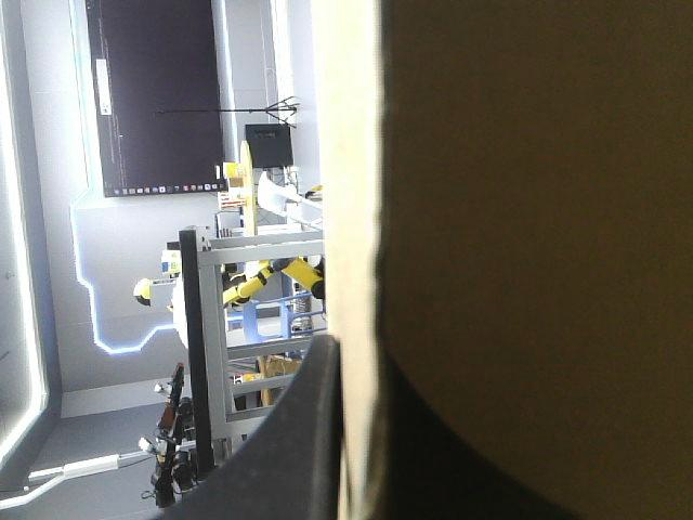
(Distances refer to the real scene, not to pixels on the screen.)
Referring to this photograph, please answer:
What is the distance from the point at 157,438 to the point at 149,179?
434.4 cm

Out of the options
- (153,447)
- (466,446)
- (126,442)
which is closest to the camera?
(466,446)

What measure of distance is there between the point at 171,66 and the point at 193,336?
4650mm

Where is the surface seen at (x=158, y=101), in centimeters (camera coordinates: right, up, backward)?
(-195.3, 140.6, -572.7)

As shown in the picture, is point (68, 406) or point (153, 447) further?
point (68, 406)

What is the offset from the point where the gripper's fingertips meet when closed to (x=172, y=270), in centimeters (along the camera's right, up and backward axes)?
(-86.2, -15.6, -260.5)

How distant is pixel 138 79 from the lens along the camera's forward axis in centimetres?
564.3

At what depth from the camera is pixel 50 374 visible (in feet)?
19.29

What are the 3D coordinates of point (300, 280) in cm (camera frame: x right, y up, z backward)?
(-28.8, -32.2, -367.7)

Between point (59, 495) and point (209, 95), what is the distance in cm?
396.8

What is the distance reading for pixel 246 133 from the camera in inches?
220.92

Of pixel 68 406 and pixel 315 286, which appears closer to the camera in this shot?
pixel 315 286

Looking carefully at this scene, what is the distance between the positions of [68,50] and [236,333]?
11.131 ft

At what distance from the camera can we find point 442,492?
62 mm

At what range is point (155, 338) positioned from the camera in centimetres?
631.8

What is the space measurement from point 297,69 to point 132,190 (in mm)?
2221

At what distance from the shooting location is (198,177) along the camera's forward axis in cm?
598.7

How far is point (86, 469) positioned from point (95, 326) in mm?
4333

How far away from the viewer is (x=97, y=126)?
5657mm

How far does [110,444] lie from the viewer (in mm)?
5062

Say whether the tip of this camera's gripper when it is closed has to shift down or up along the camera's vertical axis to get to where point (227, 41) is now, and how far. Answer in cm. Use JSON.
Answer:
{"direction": "up", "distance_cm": 208.1}

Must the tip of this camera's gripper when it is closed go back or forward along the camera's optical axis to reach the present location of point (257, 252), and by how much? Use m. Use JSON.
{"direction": "forward", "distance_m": 1.705}

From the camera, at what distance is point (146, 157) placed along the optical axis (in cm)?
583.8

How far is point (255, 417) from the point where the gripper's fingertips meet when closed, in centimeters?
188.6

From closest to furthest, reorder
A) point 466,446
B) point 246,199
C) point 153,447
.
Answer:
point 466,446 < point 153,447 < point 246,199

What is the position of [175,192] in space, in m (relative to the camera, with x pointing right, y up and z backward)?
(-1.857, 0.459, -5.993)
